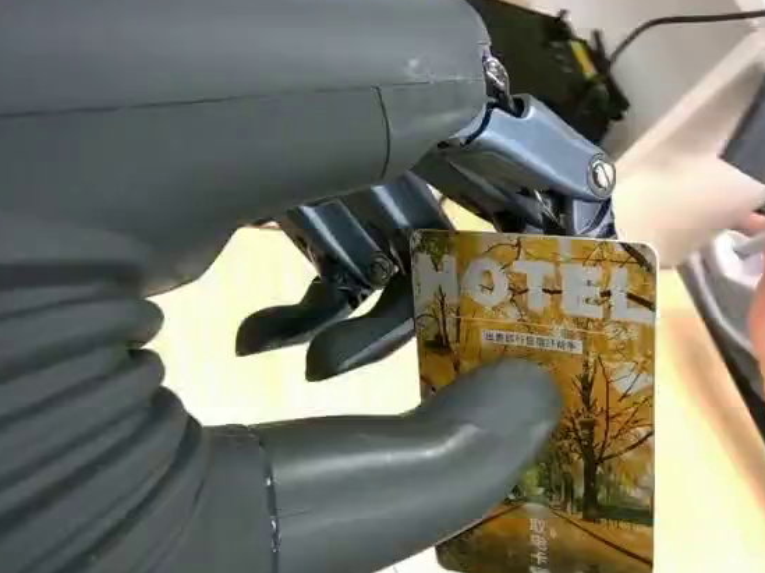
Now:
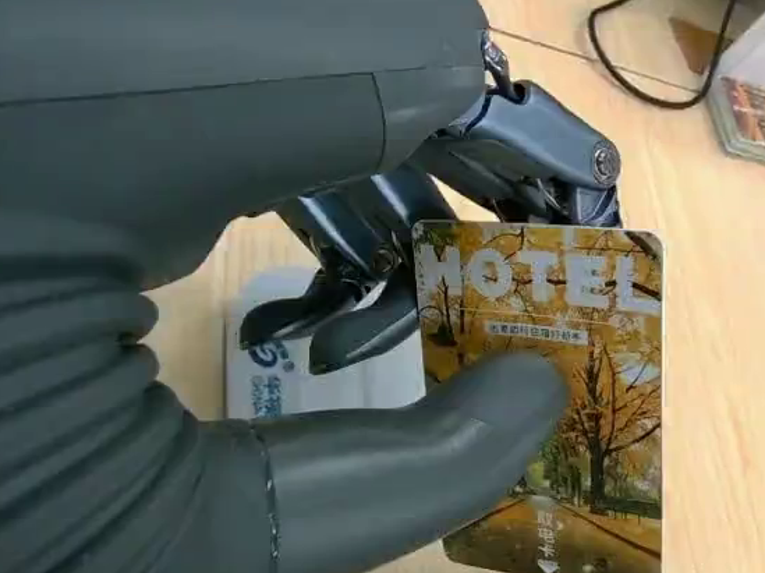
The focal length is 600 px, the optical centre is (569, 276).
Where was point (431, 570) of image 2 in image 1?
out of view
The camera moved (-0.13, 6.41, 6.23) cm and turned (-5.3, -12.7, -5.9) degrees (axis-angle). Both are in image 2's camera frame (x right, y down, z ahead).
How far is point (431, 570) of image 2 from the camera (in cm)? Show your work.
Match in image 1: out of view, so can't triangulate
Estimated depth ~ 19.5 cm
